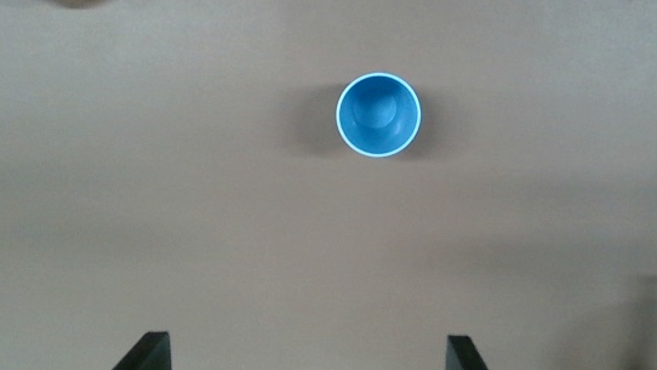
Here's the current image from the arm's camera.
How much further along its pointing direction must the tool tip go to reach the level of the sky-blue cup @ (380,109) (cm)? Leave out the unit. 38.8
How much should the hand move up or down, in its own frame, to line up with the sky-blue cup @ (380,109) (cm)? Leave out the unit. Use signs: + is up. 9.1
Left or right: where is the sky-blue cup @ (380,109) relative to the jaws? right
